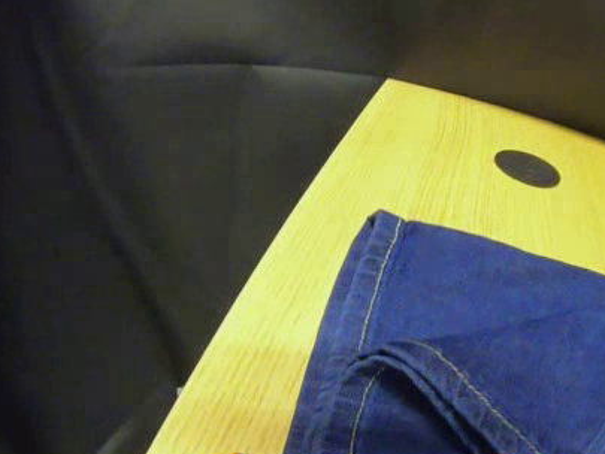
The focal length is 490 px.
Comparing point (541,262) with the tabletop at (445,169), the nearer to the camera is point (541,262).
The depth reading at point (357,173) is 32 centimeters.
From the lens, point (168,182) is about 56 centimeters away.
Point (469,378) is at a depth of 16 centimeters.
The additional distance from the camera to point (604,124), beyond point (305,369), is 22 centimeters.
